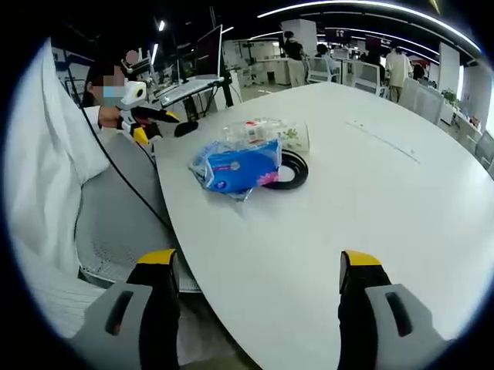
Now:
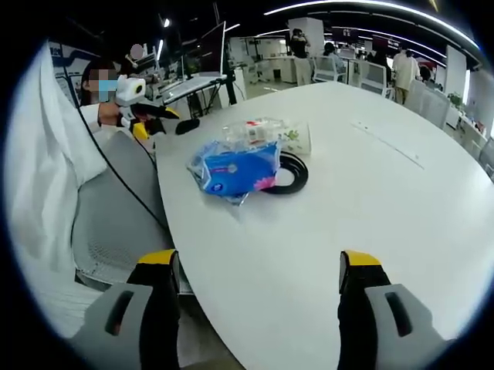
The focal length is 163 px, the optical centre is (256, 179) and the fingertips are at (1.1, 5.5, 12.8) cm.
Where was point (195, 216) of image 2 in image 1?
[199, 213]
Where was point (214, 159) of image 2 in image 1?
[217, 158]
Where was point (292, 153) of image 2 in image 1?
[291, 150]
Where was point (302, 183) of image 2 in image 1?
[303, 178]
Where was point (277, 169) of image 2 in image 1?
[279, 165]
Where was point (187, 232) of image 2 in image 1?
[192, 229]
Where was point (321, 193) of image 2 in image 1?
[320, 190]
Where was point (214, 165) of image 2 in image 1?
[218, 163]
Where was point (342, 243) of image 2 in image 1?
[341, 241]
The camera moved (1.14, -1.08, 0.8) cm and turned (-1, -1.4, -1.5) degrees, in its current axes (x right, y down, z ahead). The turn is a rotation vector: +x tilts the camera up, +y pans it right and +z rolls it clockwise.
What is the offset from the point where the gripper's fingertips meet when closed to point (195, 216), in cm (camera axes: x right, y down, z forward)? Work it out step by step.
Same point in image 1: (199, 213)
Lens distortion: small
With the camera's turn undone = (199, 213) rotated by (1, 1.4, 1.5) degrees = (203, 208)
Disparity in x = 203 - 195 = 8 px, too small to triangulate
Estimated depth ≈ 27.8 cm
Right of the camera ≈ -11.1 cm
Down from the camera ≈ 6.8 cm
From the fingertips = (right, down, depth) - fingertips = (-11.1, 6.8, 27.8) - (1.1, 5.5, 12.8) = (-12.2, 1.3, 15.0) cm
Is that point where the fingertips would close? no
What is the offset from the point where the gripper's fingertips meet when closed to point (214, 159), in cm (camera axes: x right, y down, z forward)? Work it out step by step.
Same point in image 1: (217, 158)
Lens distortion: small
With the camera's turn undone = (217, 158) rotated by (1, 1.4, 1.5) degrees = (222, 154)
Disparity in x = 222 - 214 = 8 px, too small to triangulate
Estimated depth ≈ 27.9 cm
Right of the camera ≈ -7.4 cm
Down from the camera ≈ -3.4 cm
From the fingertips = (right, down, depth) - fingertips = (-7.4, -3.4, 27.9) - (1.1, 5.5, 12.8) = (-8.5, -8.9, 15.1) cm
Is that point where the fingertips would close? no
